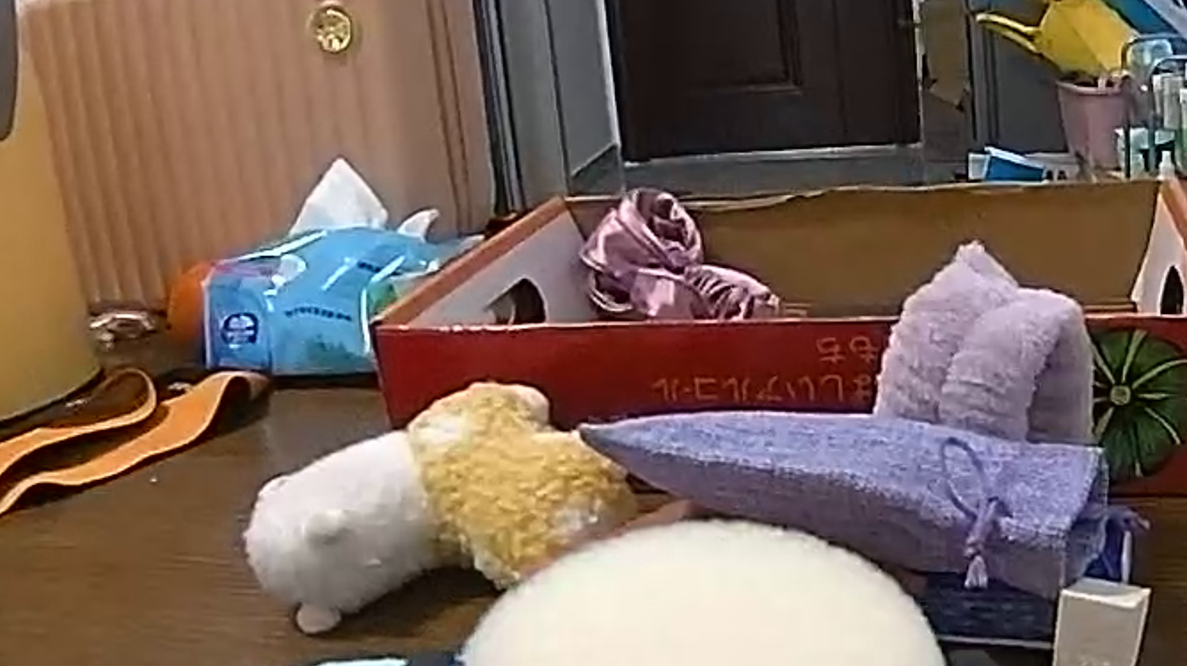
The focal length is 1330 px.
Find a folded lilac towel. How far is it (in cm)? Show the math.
Pixel: (987, 359)
Edges: (892, 325), (1092, 359)
Apparent size = sqrt((1092 - 892)**2 + (359 - 325)**2) = 203 px
Physical size ~ 6.5 cm
Depth = focal length * physical size / apparent size = 1330 * 6.5 / 203 = 42.6 cm
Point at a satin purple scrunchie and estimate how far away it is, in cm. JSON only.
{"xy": [658, 253], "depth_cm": 67.2}
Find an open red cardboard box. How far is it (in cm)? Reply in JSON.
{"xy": [791, 359], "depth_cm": 48.1}
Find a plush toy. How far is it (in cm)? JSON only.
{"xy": [436, 501], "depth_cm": 44.2}
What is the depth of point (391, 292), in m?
0.67
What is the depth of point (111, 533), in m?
0.53
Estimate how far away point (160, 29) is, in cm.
76.2
